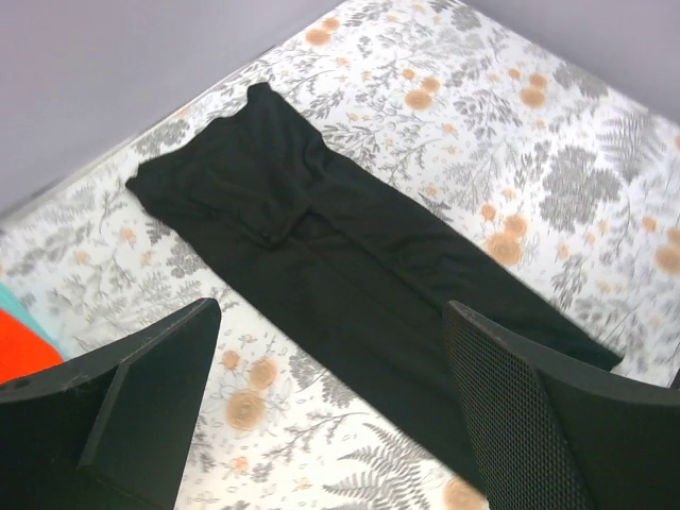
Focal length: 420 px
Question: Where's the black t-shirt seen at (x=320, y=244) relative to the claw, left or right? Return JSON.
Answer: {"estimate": "left"}

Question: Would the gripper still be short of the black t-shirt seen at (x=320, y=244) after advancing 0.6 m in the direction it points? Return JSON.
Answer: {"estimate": false}

